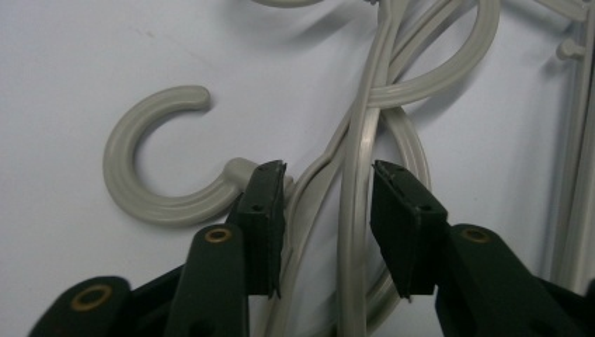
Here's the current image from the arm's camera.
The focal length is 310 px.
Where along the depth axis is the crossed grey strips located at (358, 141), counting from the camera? ~11.2 centimeters
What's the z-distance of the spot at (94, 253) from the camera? ~11.7 centimeters
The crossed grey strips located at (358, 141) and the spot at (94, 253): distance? ~11.0 centimeters
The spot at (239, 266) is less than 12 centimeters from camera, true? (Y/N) Y
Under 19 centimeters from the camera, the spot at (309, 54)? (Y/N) Y
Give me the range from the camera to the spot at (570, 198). ~12.5 centimeters
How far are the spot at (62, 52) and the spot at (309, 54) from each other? ~12.6 centimeters
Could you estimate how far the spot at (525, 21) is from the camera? ~16.1 centimeters
